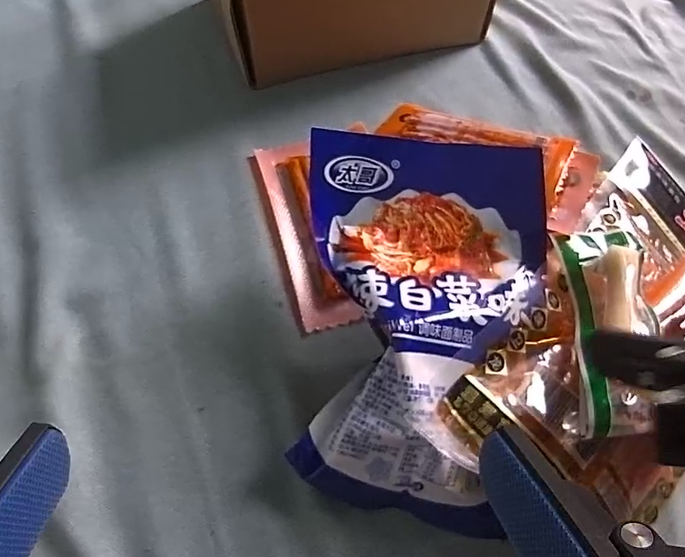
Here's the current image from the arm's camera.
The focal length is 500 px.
> Next: pixel [134, 82] or pixel [356, 232], which is closer to the camera?
Options: pixel [356, 232] | pixel [134, 82]
pixel [356, 232]
> Next: pixel [456, 102] or pixel [112, 284], which is closer to the camera?
Options: pixel [112, 284] | pixel [456, 102]
pixel [112, 284]
> Next: pixel [120, 297] or pixel [622, 419], which is closer to the camera?
Options: pixel [622, 419] | pixel [120, 297]
pixel [622, 419]
> Please tell me the depth of pixel [262, 172] as seen from the camera.
Options: 27 centimetres | 53 centimetres | 105 centimetres | 13 centimetres
27 centimetres
